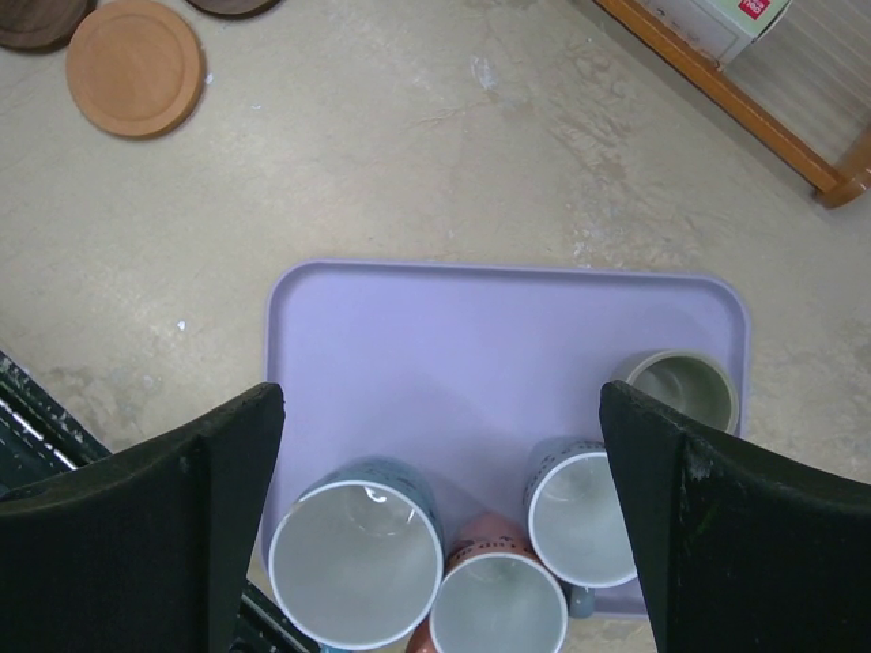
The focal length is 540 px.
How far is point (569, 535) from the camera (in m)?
0.306
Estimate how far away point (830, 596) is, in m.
0.062
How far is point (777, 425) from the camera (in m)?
0.350
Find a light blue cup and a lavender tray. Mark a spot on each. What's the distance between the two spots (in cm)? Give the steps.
Light blue cup: at (358, 544), depth ≈ 32.4 cm
Lavender tray: at (442, 367), depth ≈ 35.1 cm
Gap across the image ≈ 11.8 cm
Depth gap = 35.1 - 32.4 = 2.7 cm
Straight-line distance = √(gap across the image² + depth gap²) = √(11.8² + 2.7²) = 12.1 cm
